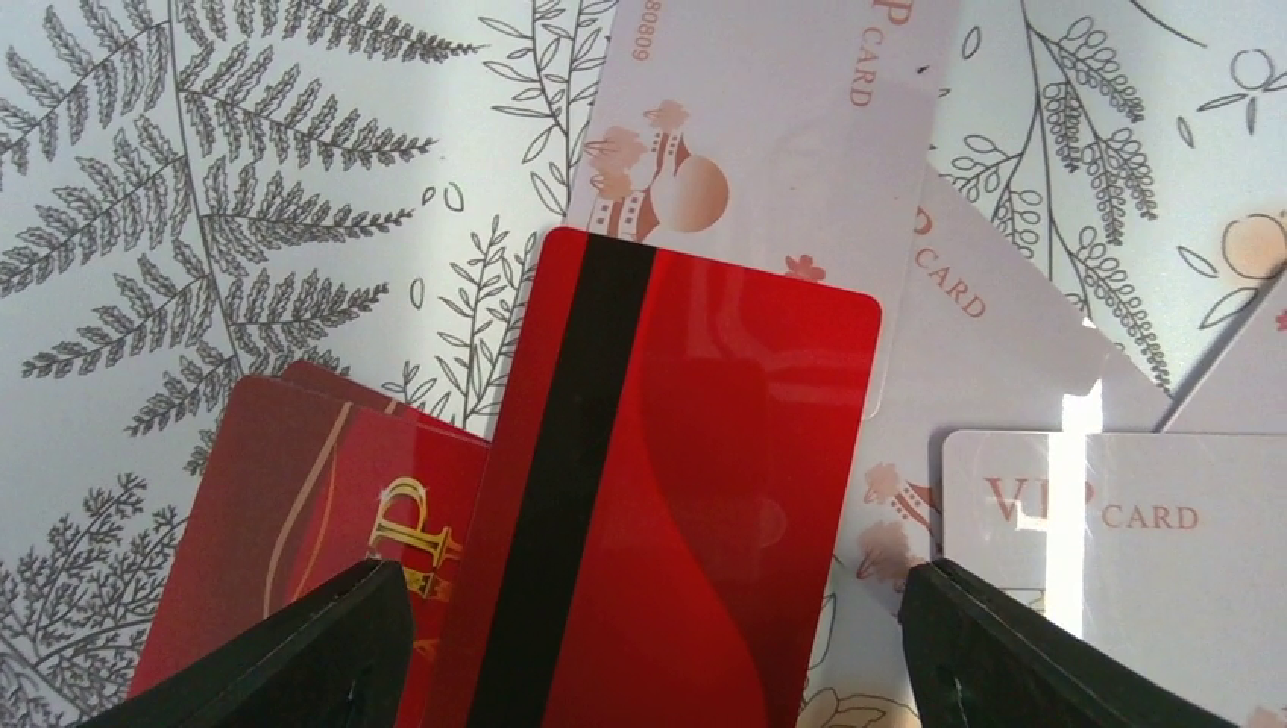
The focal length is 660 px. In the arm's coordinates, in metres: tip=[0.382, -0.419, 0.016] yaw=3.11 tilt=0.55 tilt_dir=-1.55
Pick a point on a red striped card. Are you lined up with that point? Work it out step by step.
Red striped card: at (668, 499)
Spot straight below the gripper: (659, 594)
Error right in the picture ≈ 0.002 m
Error up in the picture ≈ 0.014 m
Picture right, in the arm's axes = (cos(yaw), sin(yaw)) = (cos(3.11), sin(3.11)) = (-1.000, 0.032)
Picture up, in the arm's axes = (-sin(yaw), cos(yaw)) = (-0.032, -1.000)
Move = error right * picture right + error up * picture up = 0.002 * (-1.000, 0.032) + 0.014 * (-0.032, -1.000) = (-0.002, -0.014) m
Target = tip + move = (0.382, -0.419) + (-0.002, -0.014) = (0.380, -0.433) m
Length of the move = sqrt((-0.002)^2 + (-0.014)^2) = 0.014 m
Lined up (within 0.02 m)? 0.014 < 0.02, so yes
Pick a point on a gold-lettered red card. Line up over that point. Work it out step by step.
Gold-lettered red card: at (304, 533)
Spot straight below the gripper: (659, 594)
Error right in the picture ≈ -0.055 m
Error up in the picture ≈ 0.009 m
Picture right, in the arm's axes = (cos(yaw), sin(yaw)) = (cos(3.11), sin(3.11)) = (-1.000, 0.032)
Picture up, in the arm's axes = (-sin(yaw), cos(yaw)) = (-0.032, -1.000)
Move = error right * picture right + error up * picture up = -0.055 * (-1.000, 0.032) + 0.009 * (-0.032, -1.000) = (0.055, -0.011) m
Target = tip + move = (0.382, -0.419) + (0.055, -0.011) = (0.437, -0.430) m
Length of the move = sqrt(0.055^2 + (-0.011)^2) = 0.056 m
Lined up before moving (within 0.02 m)? 0.056 >= 0.02, so no
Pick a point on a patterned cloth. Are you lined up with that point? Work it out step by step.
Patterned cloth: at (184, 184)
Spot straight below the gripper: (659, 594)
Error right in the picture ≈ -0.079 m
Error up in the picture ≈ 0.067 m
Picture right, in the arm's axes = (cos(yaw), sin(yaw)) = (cos(3.11), sin(3.11)) = (-1.000, 0.032)
Picture up, in the arm's axes = (-sin(yaw), cos(yaw)) = (-0.032, -1.000)
Move = error right * picture right + error up * picture up = -0.079 * (-1.000, 0.032) + 0.067 * (-0.032, -1.000) = (0.077, -0.070) m
Target = tip + move = (0.382, -0.419) + (0.077, -0.070) = (0.459, -0.489) m
Length of the move = sqrt(0.077^2 + (-0.070)^2) = 0.104 m
Lined up (within 0.02 m)? 0.104 >= 0.02, so no
